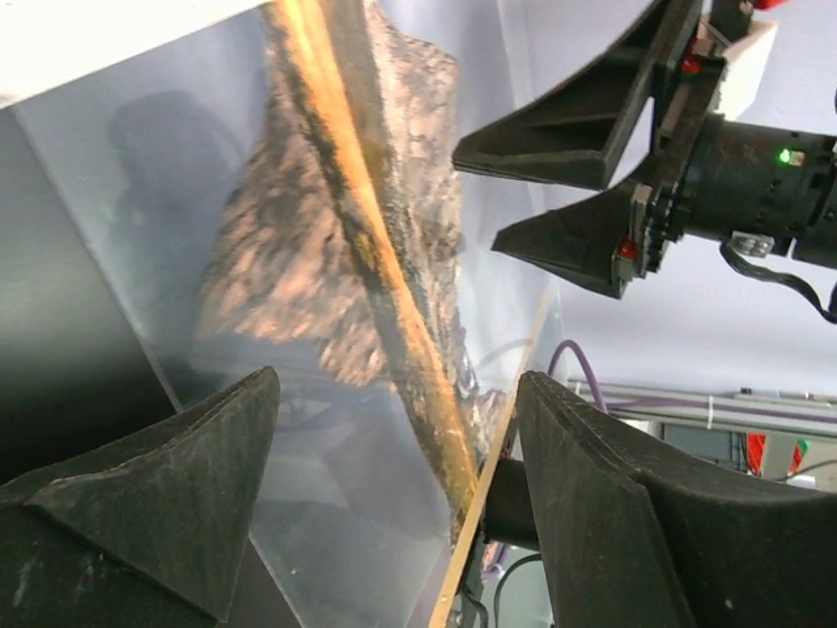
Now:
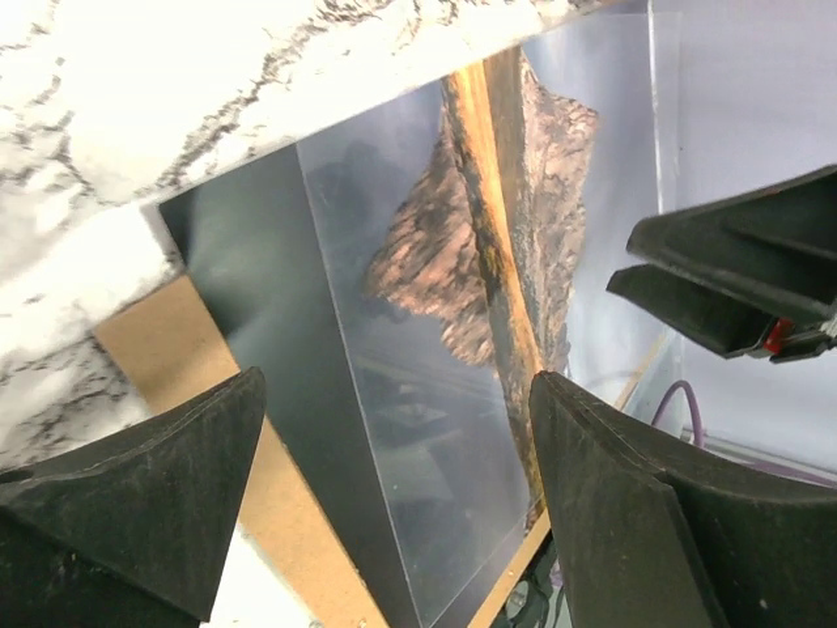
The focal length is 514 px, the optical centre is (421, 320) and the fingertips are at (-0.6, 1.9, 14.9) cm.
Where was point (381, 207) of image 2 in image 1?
[201, 202]
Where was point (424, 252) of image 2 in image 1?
[277, 256]
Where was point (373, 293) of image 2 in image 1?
[212, 328]
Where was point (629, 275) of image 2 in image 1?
[509, 232]
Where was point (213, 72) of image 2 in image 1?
out of view
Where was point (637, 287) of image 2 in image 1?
[517, 241]
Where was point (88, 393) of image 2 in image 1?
out of view
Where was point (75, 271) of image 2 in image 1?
out of view
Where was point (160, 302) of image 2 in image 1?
out of view
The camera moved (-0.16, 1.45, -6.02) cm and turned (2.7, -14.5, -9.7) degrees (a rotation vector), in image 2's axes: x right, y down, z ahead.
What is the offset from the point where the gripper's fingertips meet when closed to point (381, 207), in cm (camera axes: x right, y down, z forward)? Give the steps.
In image 1: (201, 202)
Lens distortion: small
Without the rotation = (201, 202) rotated by (-2.7, 14.5, 9.7) degrees = (362, 212)
Shift in x = 362 - 381 = -19 px
Pixels from centre = 362 - 421 = -59 px
Depth = (focal length · move right - pixels from centre · move ahead) / shift = (514 · (-0.16) - (-59) · (-6.02)) / (-19) = (-82.24 - 355.18) / (-19) = -437.42 / (-19) = 23.0 cm
Right of the camera = (x - centre x) · depth / focal length = (381 - 421) · 23.0 / 514 = -1.8 cm
Down from the camera = (y - centre y) · depth / focal length = (207 - 320) · 23.0 / 514 = -5.1 cm
From the fingertips = (right, down, depth) - fingertips = (-1.8, -5.1, 23.0) - (-0.6, 1.9, 14.9) = (-1.2, -7.0, 8.1) cm
Between the fingers? no
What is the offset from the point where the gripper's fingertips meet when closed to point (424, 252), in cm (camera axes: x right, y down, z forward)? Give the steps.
In image 1: (277, 256)
Lens distortion: small
Without the rotation = (277, 256) rotated by (-2.7, 14.5, 9.7) degrees = (421, 271)
Shift in y = 271 - 252 = 19 px
Pixels from centre = 271 - 320 = -49 px
Depth = (focal length · move down - pixels from centre · move ahead) / shift = (514 · 1.45 - (-49) · (-6.02)) / 19 = (745.3 - 294.98) / 19 = 450.32 / 19 = 23.7 cm
Right of the camera = (x - centre x) · depth / focal length = (424 - 421) · 23.7 / 514 = 0.1 cm
Down from the camera = (y - centre y) · depth / focal length = (252 - 320) · 23.7 / 514 = -3.1 cm
From the fingertips = (right, down, depth) - fingertips = (0.1, -3.1, 23.7) - (-0.6, 1.9, 14.9) = (0.7, -5.0, 8.8) cm
Between the fingers? no
